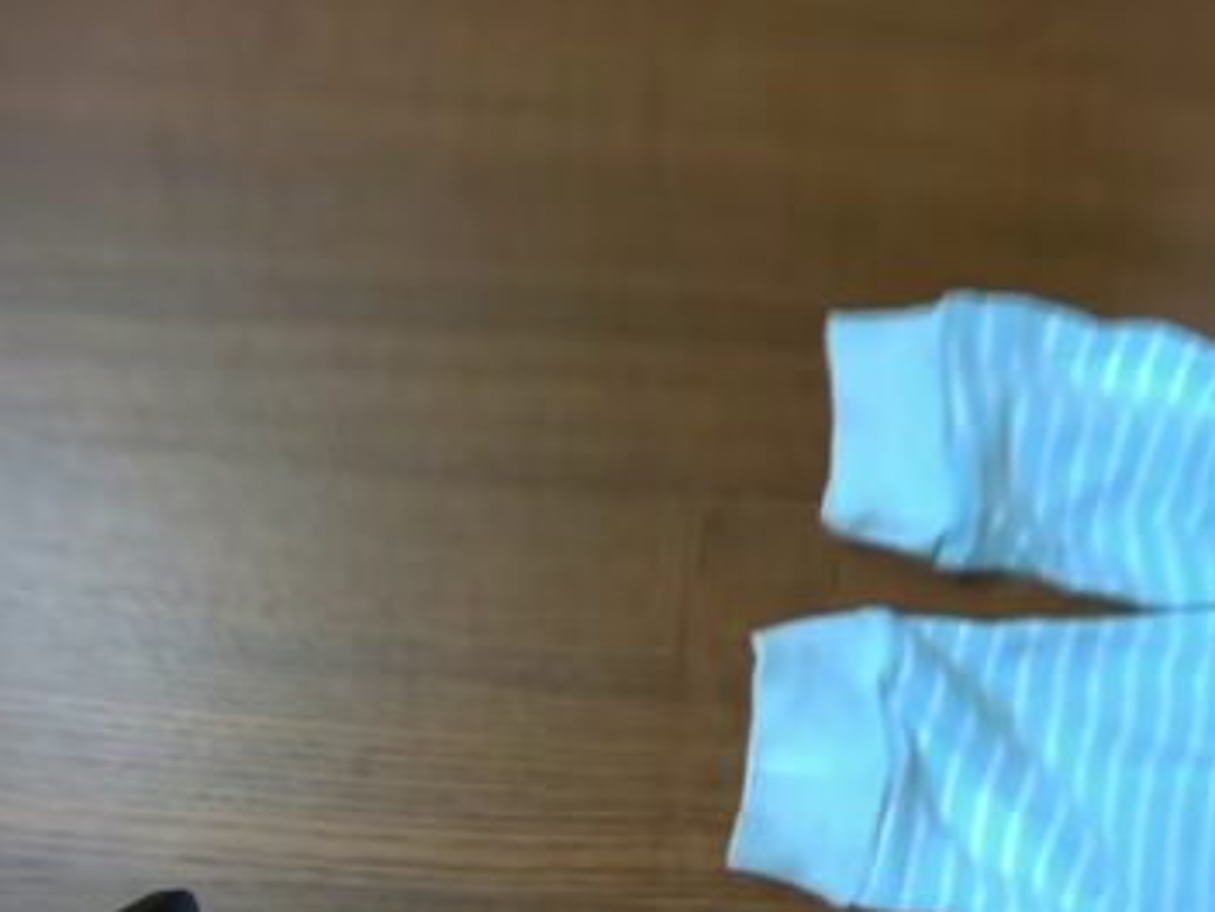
Check the length of the ribbed hem at (816, 779). -> 69 millimetres.
I'm about to grab the ribbed hem at (816, 779). How wide is it? -> 36 millimetres.
Give me the range from the camera to the ribbed hem at (816, 779). -> 288 millimetres.
